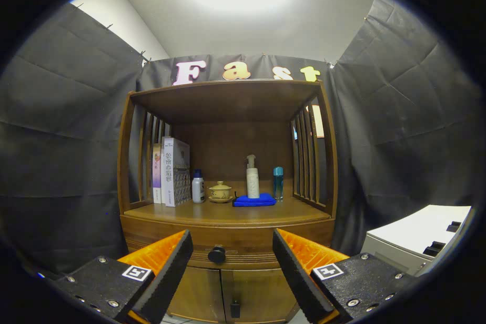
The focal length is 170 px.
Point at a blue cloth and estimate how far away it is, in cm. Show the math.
Position in the image: (265, 201)
Edges: (234, 201), (274, 198)
Size in pixels = sqrt((274 - 234)^2 + (201 - 198)^2) = 40 px
True size: about 12.8 cm
Distance = focal length * true size / size in pixels = 170 * 12.8 / 40 = 54.4 cm
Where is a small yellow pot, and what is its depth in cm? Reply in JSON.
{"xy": [220, 190], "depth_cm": 58.4}
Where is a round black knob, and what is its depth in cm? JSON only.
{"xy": [216, 255], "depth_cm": 31.4}
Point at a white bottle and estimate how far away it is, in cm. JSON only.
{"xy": [251, 172], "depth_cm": 62.5}
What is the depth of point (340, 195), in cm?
108.5
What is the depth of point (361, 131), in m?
0.960
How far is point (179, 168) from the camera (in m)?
0.572
